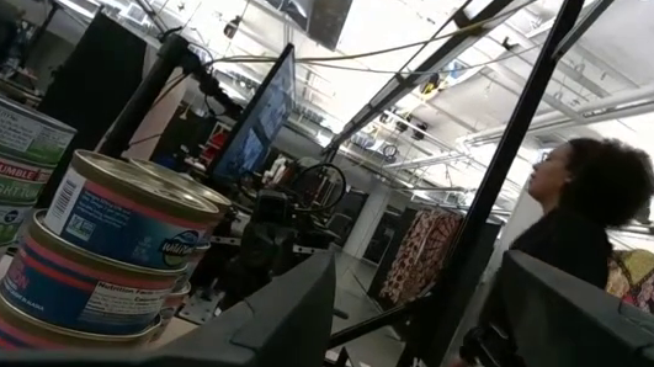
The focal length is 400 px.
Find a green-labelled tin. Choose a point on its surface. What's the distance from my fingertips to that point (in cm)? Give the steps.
Where the fingertips would meet: at (420, 266), depth ≈ 11.0 cm
Green-labelled tin: at (31, 137), depth ≈ 27.4 cm
Ahead = object depth - fingertip depth = 27.4 - 11.0 = 16.4 cm
Right of the fingertips ≈ -25.5 cm
Down from the fingertips ≈ -6.1 cm
Total distance = sqrt(ahead^2 + right^2 + down^2) = sqrt(16.4^2 + (-25.5)^2 + (-6.1)^2) = 30.9 cm
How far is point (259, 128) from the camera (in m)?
1.279
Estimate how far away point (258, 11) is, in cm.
487.0
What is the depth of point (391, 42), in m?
4.117
